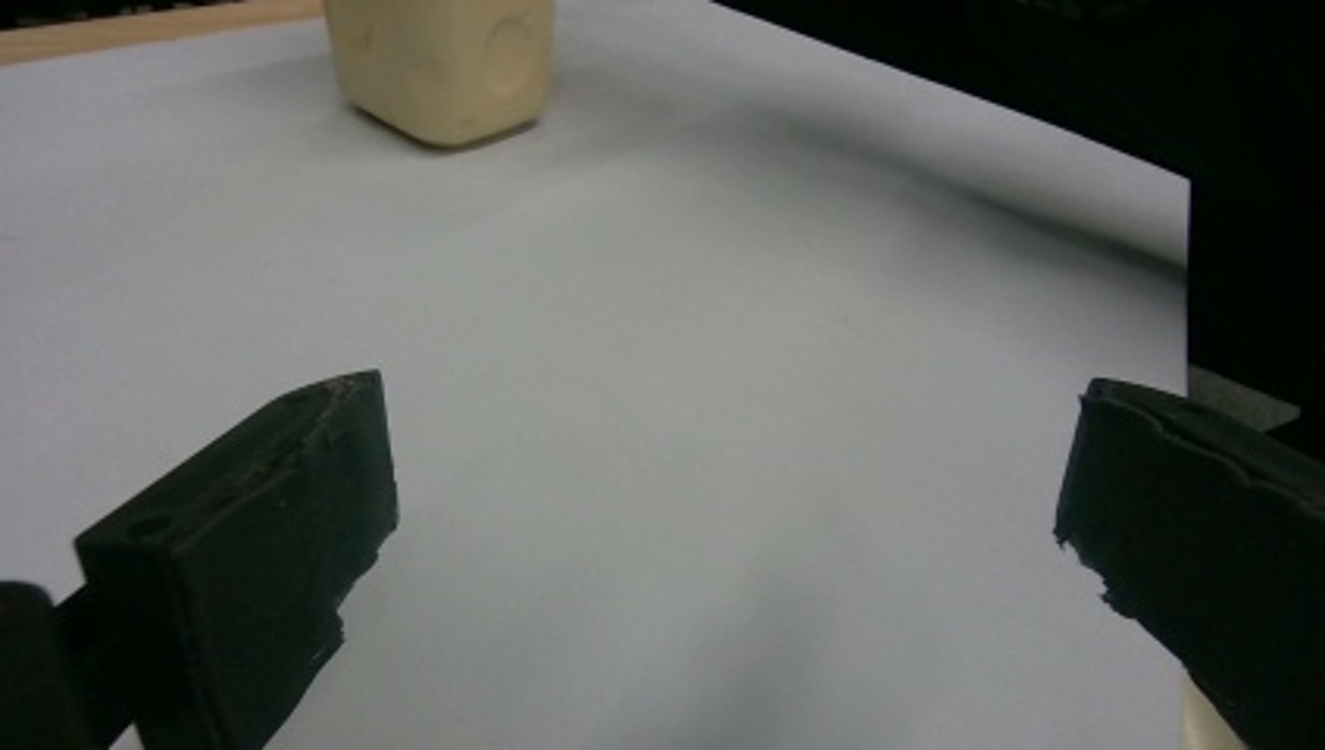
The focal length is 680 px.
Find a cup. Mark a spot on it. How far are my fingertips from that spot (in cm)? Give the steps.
Where the fingertips would meet: at (720, 420), depth ~ 11.4 cm
Cup: at (445, 70), depth ~ 28.7 cm
Forward = object depth - fingertip depth = 28.7 - 11.4 = 17.3 cm
Right of the fingertips ~ -10.2 cm
Down from the fingertips ~ -13.7 cm
Straight-line distance = sqrt(forward**2 + right**2 + down**2) = sqrt(17.3**2 + (-10.2)**2 + (-13.7)**2) = 24.3 cm
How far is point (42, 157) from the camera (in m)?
0.260
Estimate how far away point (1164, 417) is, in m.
0.074
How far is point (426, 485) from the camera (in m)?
0.183
